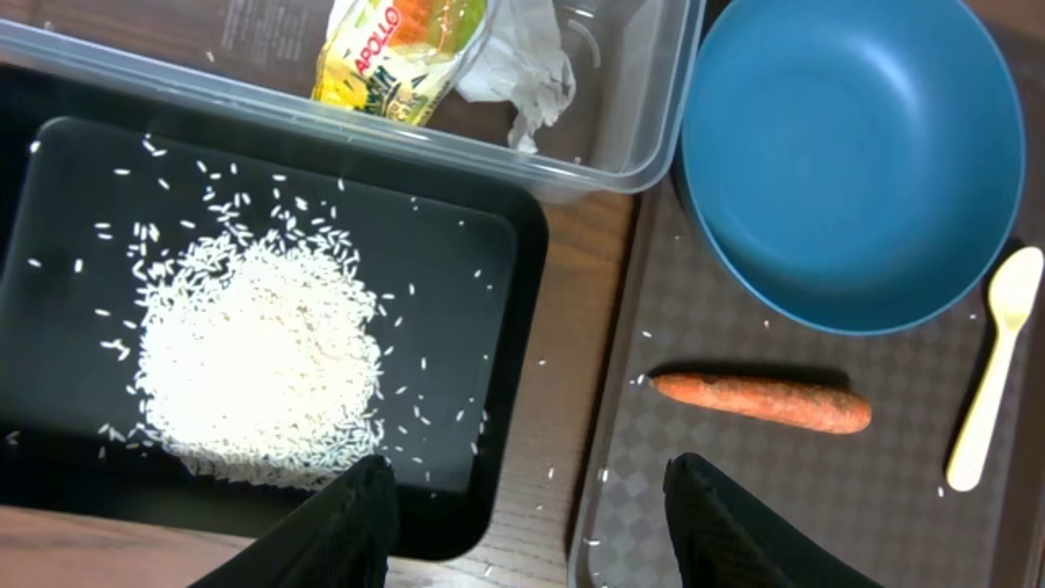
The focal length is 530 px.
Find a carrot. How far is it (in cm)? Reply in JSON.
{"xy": [825, 409], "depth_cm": 29.6}
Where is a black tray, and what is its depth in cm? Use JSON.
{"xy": [466, 325], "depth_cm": 29.3}
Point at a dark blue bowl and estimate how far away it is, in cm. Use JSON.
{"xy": [854, 146], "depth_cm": 32.7}
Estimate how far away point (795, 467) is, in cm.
32.2
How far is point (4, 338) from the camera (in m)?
0.260
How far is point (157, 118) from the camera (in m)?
0.261
